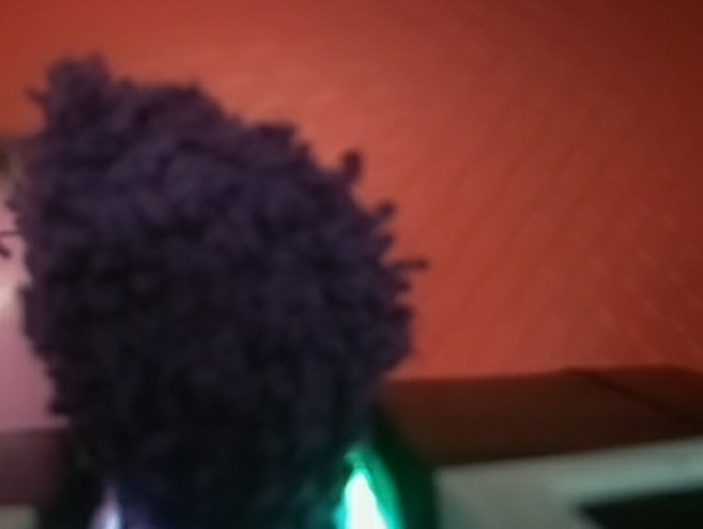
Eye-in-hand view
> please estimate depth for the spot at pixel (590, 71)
5.7 in
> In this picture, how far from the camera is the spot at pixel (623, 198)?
5.9 in
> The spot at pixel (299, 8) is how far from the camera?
5.0 in
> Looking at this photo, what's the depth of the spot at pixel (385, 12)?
5.2 in
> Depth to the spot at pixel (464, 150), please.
5.4 in
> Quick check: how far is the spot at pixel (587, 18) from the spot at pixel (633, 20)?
0.5 in
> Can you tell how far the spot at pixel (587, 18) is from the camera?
5.7 in
